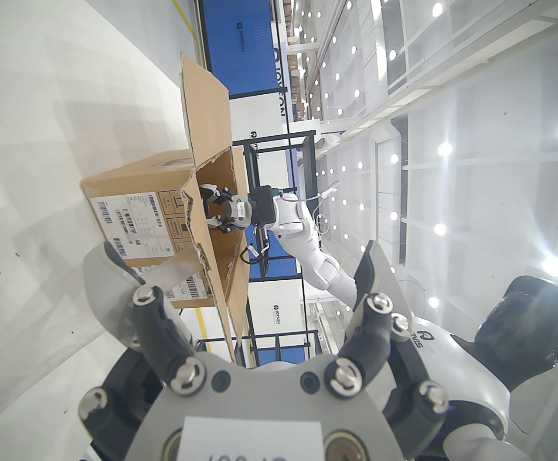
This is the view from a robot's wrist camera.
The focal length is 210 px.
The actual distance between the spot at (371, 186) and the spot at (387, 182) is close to 0.5 m.
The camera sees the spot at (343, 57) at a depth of 5.3 m.
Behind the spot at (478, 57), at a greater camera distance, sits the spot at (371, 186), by 2.4 m.
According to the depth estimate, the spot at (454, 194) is 3.8 m from the camera.
